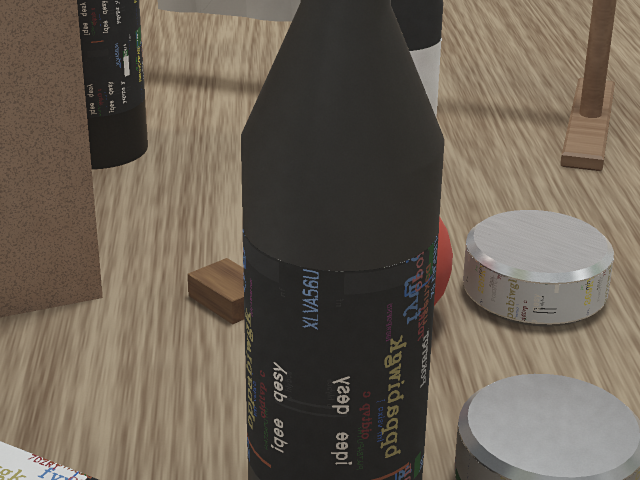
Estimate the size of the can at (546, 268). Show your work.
Real span ~ 8.3 cm
Endpoints: (464, 260), (610, 276)
Span in pixels = sqrt((610 - 464)**2 + (276 - 260)**2) = 147 px
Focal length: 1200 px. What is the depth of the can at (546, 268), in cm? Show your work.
Distance = focal length * real span / span in pixels = 1200 * 8.3 / 147 = 67.8 cm
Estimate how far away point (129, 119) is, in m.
0.856
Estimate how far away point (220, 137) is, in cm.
91.1
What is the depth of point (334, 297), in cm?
43.8
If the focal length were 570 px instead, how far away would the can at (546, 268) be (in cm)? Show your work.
Distance = focal length * real span / span in pixels = 570 * 8.3 / 147 = 32.2 cm
